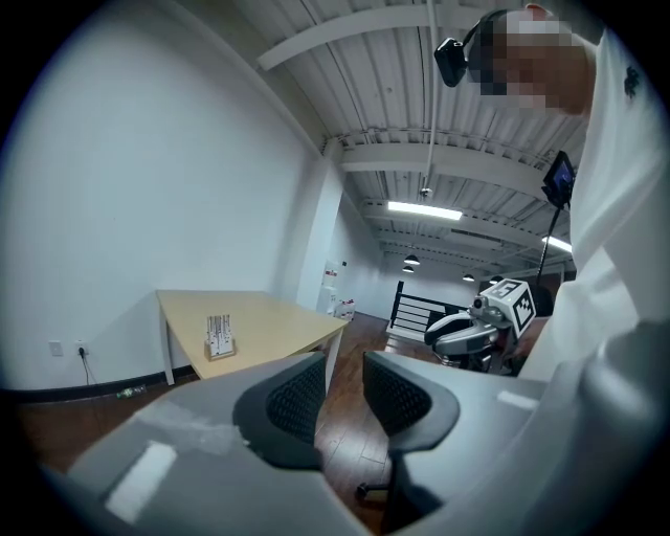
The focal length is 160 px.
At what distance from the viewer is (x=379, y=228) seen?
4524mm

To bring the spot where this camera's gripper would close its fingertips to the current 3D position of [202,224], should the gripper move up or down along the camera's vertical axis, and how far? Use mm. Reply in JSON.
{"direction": "up", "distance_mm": 373}

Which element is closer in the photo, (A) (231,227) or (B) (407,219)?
(A) (231,227)

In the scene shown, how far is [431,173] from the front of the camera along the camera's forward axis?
1570mm

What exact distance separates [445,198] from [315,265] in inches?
101.68

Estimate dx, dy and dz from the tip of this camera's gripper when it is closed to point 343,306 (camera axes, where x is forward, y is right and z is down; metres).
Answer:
(3.066, 0.133, 0.675)

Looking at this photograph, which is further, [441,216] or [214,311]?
[441,216]

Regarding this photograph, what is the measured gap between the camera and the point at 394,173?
2231 mm

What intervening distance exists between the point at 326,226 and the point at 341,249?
43.59 inches

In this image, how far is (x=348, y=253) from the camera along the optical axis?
3.281 metres

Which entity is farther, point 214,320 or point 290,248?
point 290,248

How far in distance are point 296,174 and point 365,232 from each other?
271.8 centimetres

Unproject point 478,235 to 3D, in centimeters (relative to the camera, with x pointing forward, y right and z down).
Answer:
(283.1, 321.0, -80.8)

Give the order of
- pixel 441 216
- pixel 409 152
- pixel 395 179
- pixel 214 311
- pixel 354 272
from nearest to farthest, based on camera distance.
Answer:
pixel 214 311 → pixel 409 152 → pixel 441 216 → pixel 395 179 → pixel 354 272

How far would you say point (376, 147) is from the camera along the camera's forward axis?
1735 millimetres

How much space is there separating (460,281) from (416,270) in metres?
1.294

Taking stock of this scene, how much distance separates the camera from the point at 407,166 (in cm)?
161.2

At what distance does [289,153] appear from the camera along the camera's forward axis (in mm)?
1404

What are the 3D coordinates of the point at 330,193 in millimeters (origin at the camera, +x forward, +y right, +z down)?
(1877, -84, -980)

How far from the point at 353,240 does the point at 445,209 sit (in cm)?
193.0

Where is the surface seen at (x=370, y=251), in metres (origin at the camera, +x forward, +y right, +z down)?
(4.410, 0.938, -0.535)

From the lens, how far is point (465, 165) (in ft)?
4.181

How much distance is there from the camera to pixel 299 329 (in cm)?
80.7

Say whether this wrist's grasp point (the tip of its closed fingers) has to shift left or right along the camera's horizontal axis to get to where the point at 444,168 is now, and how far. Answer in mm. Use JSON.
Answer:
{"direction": "right", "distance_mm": 1210}

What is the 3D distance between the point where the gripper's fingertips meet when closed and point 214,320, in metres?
0.488

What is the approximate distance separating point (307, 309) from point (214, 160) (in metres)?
1.331

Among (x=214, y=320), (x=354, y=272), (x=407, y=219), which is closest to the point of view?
(x=214, y=320)
